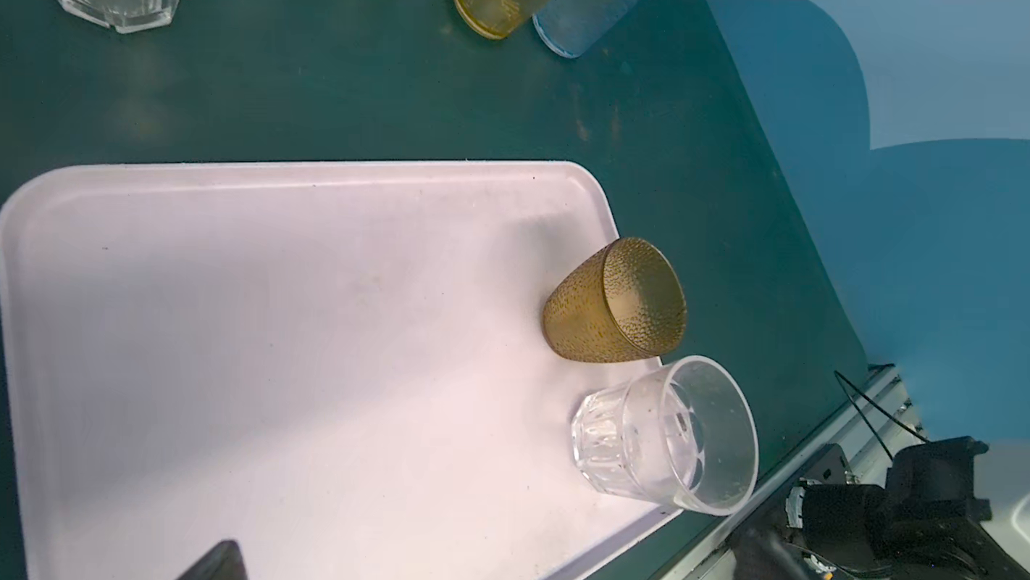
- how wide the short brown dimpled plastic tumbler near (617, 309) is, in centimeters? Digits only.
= 9.2
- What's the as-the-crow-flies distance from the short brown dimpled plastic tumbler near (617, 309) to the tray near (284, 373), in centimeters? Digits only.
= 19.1
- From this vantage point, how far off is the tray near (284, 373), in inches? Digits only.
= 10.2
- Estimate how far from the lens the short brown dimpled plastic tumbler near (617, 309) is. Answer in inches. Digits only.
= 11.5
